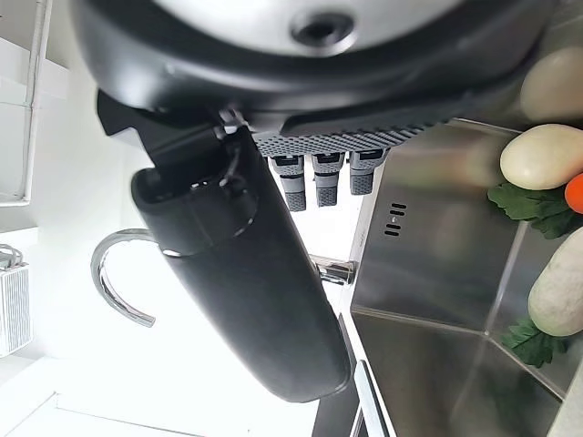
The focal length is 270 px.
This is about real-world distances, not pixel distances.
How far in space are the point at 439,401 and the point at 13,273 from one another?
176.4 centimetres

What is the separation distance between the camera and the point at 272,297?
66 millimetres

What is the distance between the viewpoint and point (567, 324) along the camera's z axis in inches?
9.61

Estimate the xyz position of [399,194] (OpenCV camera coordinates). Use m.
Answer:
(0.141, -0.042, 0.354)

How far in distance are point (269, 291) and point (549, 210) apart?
361mm

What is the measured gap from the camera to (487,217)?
0.343 meters

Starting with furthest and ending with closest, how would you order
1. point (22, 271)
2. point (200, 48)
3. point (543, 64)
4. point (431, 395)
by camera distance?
point (22, 271)
point (431, 395)
point (543, 64)
point (200, 48)

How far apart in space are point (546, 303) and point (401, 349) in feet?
0.497

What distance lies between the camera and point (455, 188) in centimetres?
34.1

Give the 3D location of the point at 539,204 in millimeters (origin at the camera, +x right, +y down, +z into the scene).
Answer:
(272, -25, 298)

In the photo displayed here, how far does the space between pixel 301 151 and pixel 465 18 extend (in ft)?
0.198

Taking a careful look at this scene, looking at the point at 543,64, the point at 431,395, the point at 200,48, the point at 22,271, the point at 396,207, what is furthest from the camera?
the point at 22,271

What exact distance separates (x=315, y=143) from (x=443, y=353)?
35.8 centimetres

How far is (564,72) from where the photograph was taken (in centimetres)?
20.4

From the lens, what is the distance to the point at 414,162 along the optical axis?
13.49 inches

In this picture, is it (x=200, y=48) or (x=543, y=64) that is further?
(x=543, y=64)

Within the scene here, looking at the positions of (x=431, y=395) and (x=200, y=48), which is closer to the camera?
(x=200, y=48)

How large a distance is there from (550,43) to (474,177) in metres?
0.174

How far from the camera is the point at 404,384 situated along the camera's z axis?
27.8 centimetres

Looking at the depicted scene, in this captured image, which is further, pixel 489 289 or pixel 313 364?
pixel 489 289

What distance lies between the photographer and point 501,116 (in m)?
0.292

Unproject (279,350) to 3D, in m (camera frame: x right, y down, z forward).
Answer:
(-0.003, 0.032, 0.072)

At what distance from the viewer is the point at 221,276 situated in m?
0.062
